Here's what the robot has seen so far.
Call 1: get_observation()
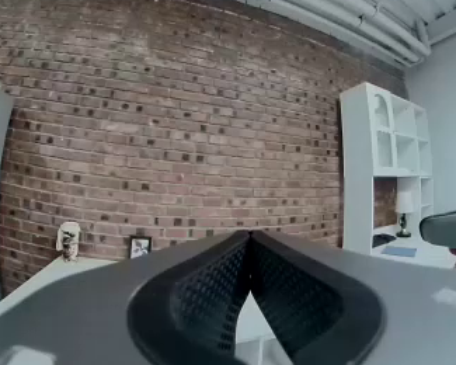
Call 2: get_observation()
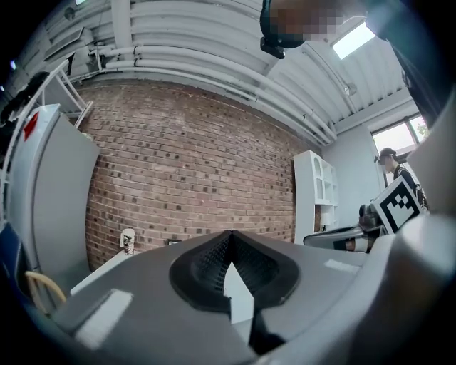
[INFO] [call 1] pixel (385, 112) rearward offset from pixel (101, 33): 0.3 metres
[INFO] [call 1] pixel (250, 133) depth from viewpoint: 1.2 metres
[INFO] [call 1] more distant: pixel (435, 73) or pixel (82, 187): Pixel (435, 73)
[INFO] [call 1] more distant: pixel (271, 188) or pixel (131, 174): Pixel (271, 188)
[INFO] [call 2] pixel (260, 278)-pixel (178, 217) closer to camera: Pixel (260, 278)
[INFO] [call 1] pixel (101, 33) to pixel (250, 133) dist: 1.1 metres
